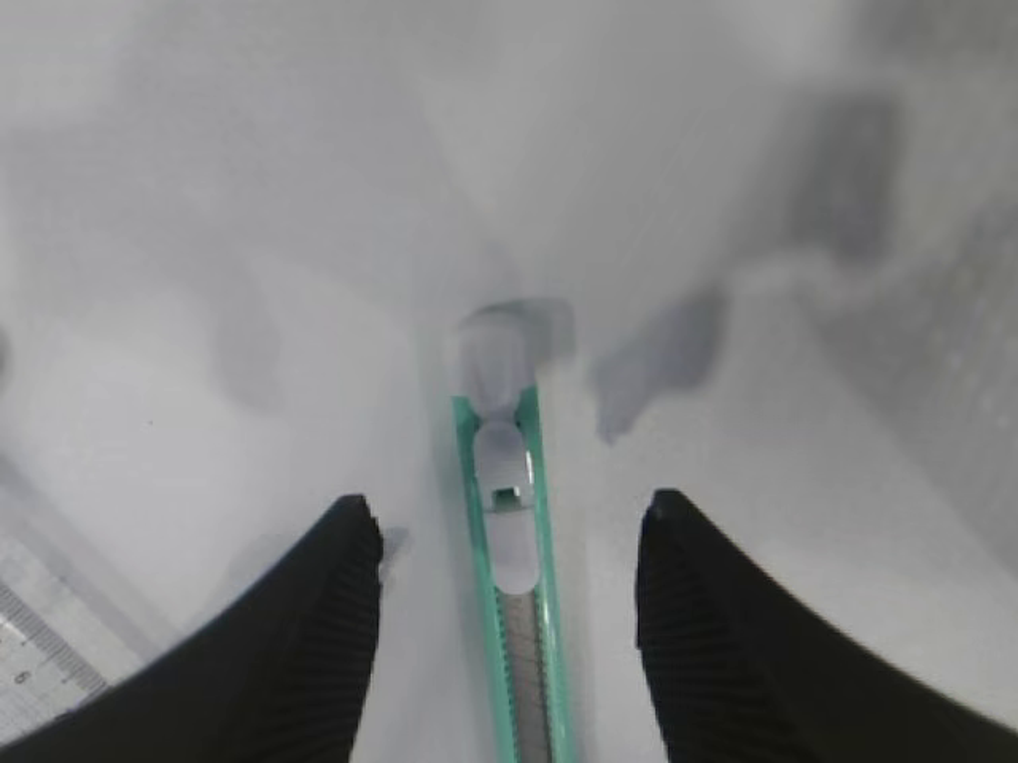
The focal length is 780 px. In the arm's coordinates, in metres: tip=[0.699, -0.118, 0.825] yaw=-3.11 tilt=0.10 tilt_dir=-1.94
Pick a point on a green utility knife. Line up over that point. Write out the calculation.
Green utility knife: at (516, 614)
Spot straight below the gripper: (499, 469)
Gap right in the image ≈ 0.003 m
Gap up in the image ≈ -0.032 m
Image right, in the arm's axes = (cos(yaw), sin(yaw)) = (cos(-3.11), sin(-3.11)) = (-1.000, -0.032)
Image up, in the arm's axes = (-sin(yaw), cos(yaw)) = (0.032, -1.000)
Move = gap right · image right + gap up · image up = 0.003 · (-1.000, -0.032) + (-0.032) · (0.032, -1.000) = (-0.004, 0.032) m
Goal = tip + move = (0.699, -0.118) + (-0.004, 0.032) = (0.695, -0.086) m
Distance to move = √((-0.004)² + 0.032²) = 0.032 m
Lined up already (within 0.02 m)? 0.032 ≥ 0.02, so no
